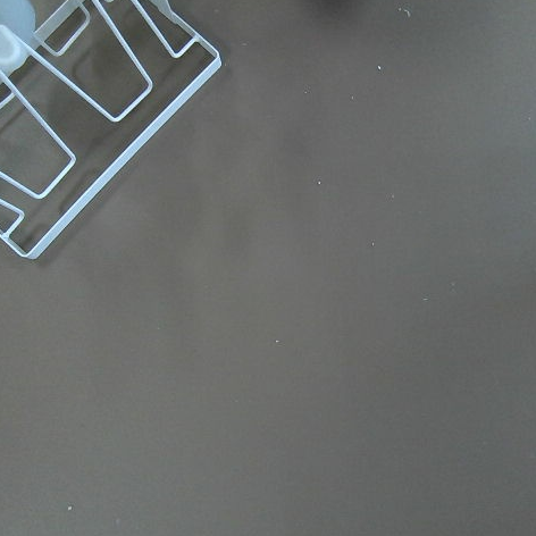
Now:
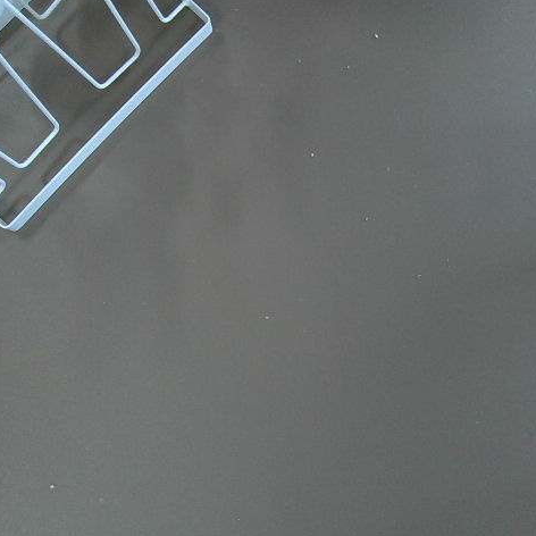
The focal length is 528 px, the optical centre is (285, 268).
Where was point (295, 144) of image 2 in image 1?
[302, 173]
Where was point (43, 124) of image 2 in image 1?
[60, 156]
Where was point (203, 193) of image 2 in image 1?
[214, 221]
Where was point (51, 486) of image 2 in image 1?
[69, 507]
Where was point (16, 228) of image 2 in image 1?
[35, 256]
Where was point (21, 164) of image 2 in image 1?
[38, 194]
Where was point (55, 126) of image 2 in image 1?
[71, 158]
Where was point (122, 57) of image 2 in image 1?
[135, 91]
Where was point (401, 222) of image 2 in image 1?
[406, 246]
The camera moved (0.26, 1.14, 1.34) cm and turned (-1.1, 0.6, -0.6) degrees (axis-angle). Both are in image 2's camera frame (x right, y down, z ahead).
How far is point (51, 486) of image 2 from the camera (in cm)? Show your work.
In image 1: (69, 507)
Lens distortion: small
Without the rotation = (69, 507) rotated by (1.1, -0.6, 0.6) degrees = (62, 494)
Shift in x = 62 - 51 = 11 px
Pixels from centre = 62 - 285 = -223 px
Depth = (focal length * move right - pixels from centre * move ahead) / shift = (528 * 0.26 - (-223) * 1.34) / 11 = (137.28 - (-298.82)) / 11 = 436.1 / 11 = 39.6 cm
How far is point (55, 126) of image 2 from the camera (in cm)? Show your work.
In image 1: (71, 158)
Lens distortion: small
Without the rotation = (71, 158) rotated by (1.1, -0.6, 0.6) degrees = (65, 145)
Shift in y = 145 - 126 = 19 px
Pixels from centre = 145 - 268 = -123 px
Depth = (focal length * move down - pixels from centre * move ahead) / shift = (528 * 1.14 - (-123) * 1.34) / 19 = (601.92 - (-164.82)) / 19 = 766.74 / 19 = 40.4 cm
